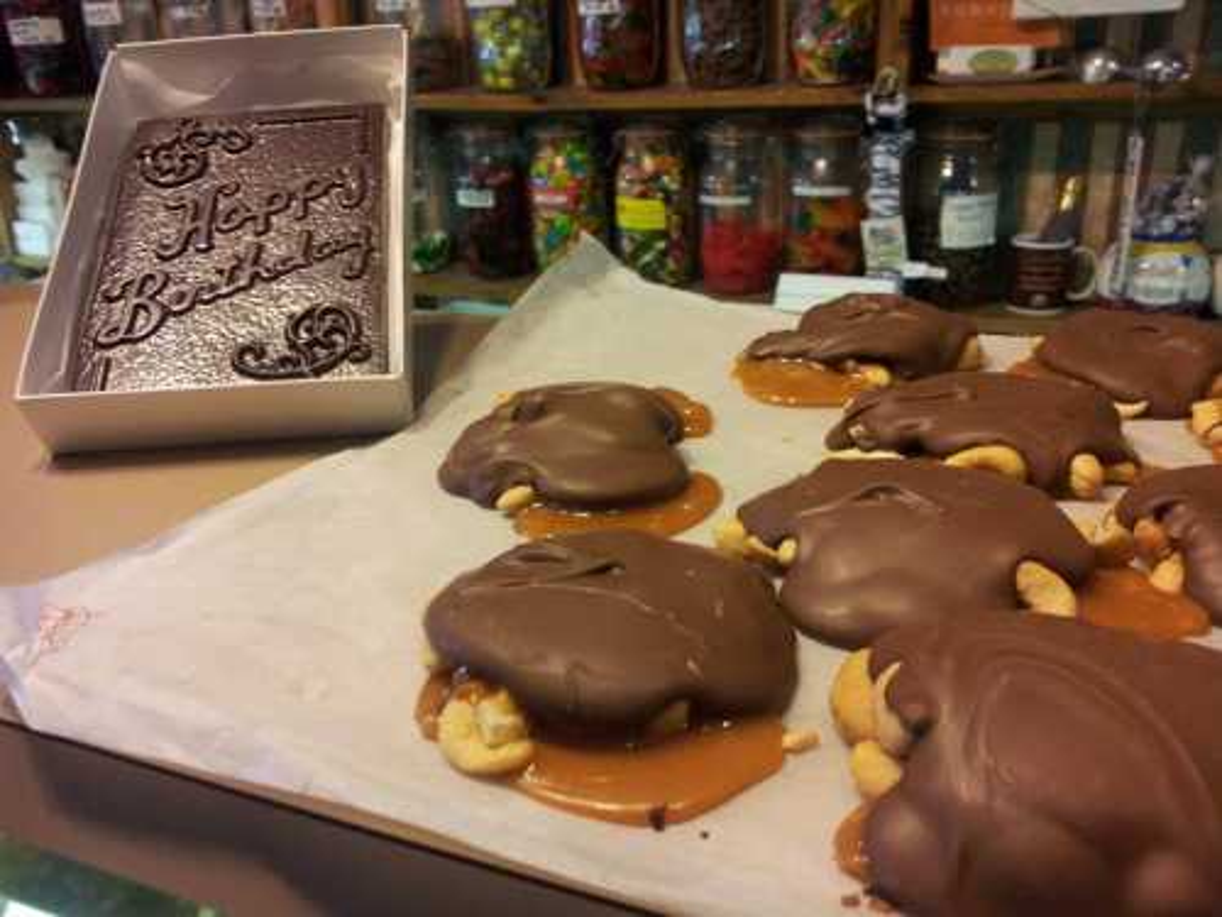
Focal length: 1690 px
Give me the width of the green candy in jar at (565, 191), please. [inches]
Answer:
Approximately 3.0 in
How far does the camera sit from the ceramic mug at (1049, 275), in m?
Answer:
Approximately 1.654 m
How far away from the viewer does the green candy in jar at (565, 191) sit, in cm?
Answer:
Approximately 179.9 cm
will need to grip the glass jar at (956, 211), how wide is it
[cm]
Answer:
Approximately 8.5 cm
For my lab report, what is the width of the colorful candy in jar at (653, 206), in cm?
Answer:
Approximately 7.4 cm
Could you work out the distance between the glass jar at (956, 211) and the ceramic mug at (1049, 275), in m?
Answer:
Approximately 0.111 m
